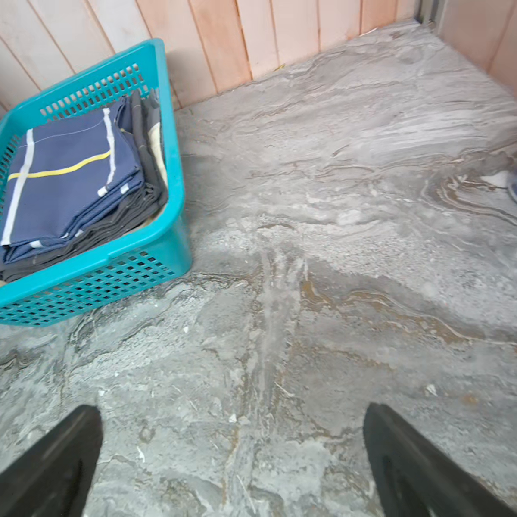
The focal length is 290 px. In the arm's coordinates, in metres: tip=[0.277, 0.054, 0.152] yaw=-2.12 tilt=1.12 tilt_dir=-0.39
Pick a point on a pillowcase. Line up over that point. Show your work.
Pillowcase: pixel (61, 178)
Going straight down, the gripper lands at: (304, 455)
Offset right in the image ~ -0.218 m
Offset up in the image ~ 0.234 m
Image right, in the arm's axes = (cos(yaw), sin(yaw)) = (cos(-2.12), sin(-2.12)) = (-0.522, -0.853)
Image up, in the arm's axes = (-sin(yaw), cos(yaw)) = (0.853, -0.522)
Move = offset right * image right + offset up * image up = -0.218 * (-0.522, -0.853) + 0.234 * (0.853, -0.522) = (0.313, 0.064) m
New position = tip + move = (0.277, 0.054) + (0.313, 0.064) = (0.590, 0.118) m
Distance to move = sqrt(0.313**2 + 0.064**2) = 0.319 m
Already lined up (within 0.02 m)? 0.319 >= 0.02, so no
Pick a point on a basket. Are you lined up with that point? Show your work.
Basket: pixel (61, 295)
Going straight down, the gripper lands at: (304, 455)
Offset right in the image ~ -0.191 m
Offset up in the image ~ 0.111 m
Image right, in the arm's axes = (cos(yaw), sin(yaw)) = (cos(-2.12), sin(-2.12)) = (-0.522, -0.853)
Image up, in the arm's axes = (-sin(yaw), cos(yaw)) = (0.853, -0.522)
Move = offset right * image right + offset up * image up = -0.191 * (-0.522, -0.853) + 0.111 * (0.853, -0.522) = (0.194, 0.105) m
New position = tip + move = (0.277, 0.054) + (0.194, 0.105) = (0.471, 0.159) m
Distance to move = sqrt(0.194**2 + 0.105**2) = 0.221 m
Lined up (within 0.02 m)? 0.221 >= 0.02, so no
